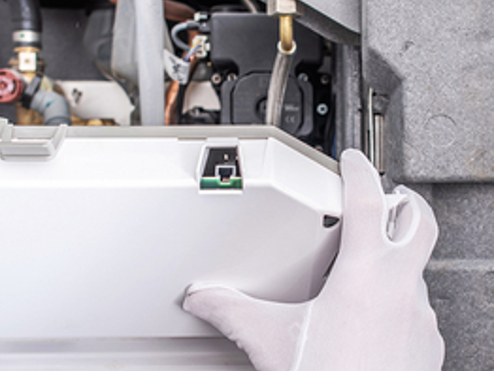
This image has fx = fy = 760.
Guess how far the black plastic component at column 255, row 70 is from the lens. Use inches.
24.3
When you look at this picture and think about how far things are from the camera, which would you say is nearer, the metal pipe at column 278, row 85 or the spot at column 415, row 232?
spot at column 415, row 232
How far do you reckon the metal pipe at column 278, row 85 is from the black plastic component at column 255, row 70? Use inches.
1.5
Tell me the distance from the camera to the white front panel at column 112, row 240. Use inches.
16.5
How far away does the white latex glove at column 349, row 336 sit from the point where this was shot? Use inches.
18.0
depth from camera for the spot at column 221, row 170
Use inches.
16.0
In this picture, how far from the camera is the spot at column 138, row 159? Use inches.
16.4
